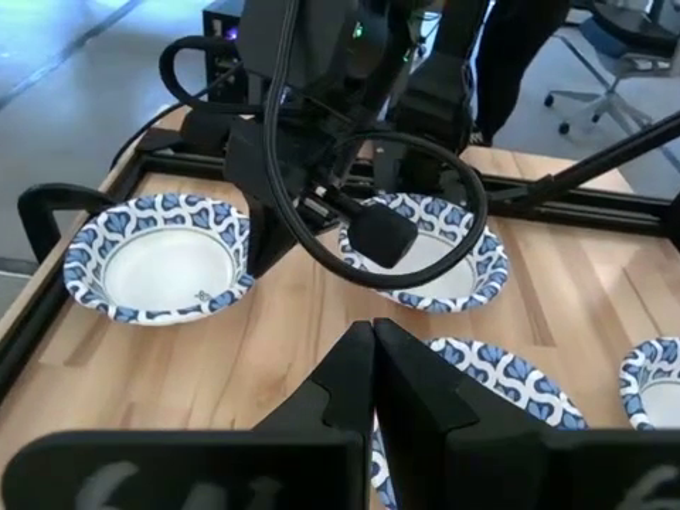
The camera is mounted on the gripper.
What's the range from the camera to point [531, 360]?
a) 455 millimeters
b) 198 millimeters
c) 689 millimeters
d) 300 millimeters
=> a
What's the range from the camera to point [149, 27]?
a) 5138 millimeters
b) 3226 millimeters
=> b
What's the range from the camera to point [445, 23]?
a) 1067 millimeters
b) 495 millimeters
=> b
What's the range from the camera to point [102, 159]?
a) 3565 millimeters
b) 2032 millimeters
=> b
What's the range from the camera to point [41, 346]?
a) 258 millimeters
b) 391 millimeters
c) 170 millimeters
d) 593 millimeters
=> b
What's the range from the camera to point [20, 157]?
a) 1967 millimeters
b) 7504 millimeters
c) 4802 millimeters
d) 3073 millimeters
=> a
